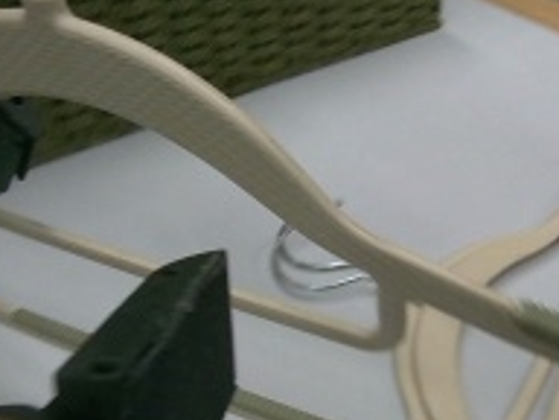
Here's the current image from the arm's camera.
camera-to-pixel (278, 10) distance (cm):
42.7
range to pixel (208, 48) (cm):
41.8
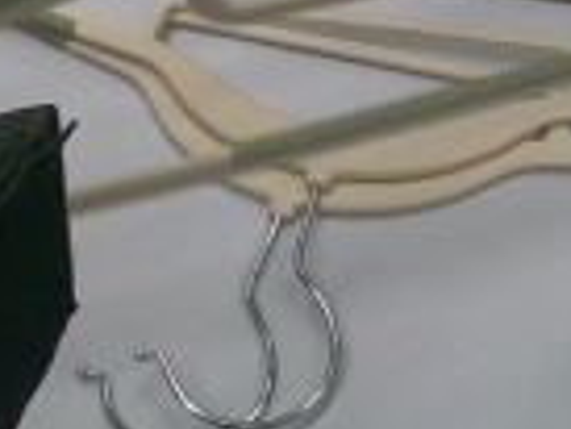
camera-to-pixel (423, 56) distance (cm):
30.9
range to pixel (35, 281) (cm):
8.8
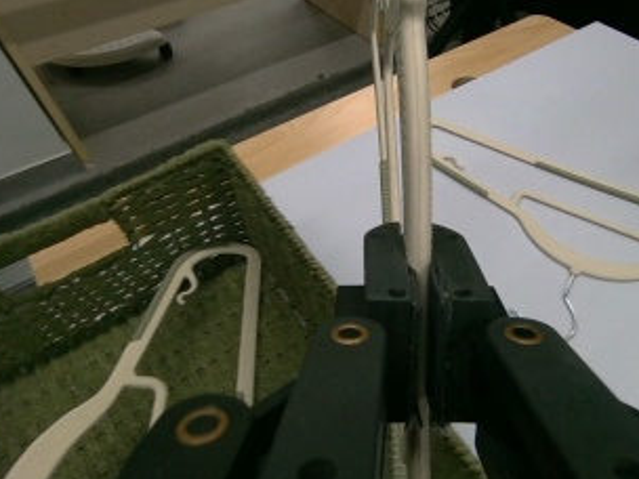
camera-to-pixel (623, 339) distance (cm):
33.7
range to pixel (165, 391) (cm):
30.7
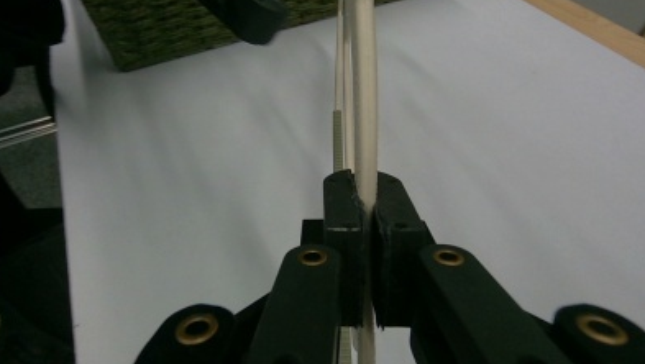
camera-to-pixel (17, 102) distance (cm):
138.9
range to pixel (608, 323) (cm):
5.5
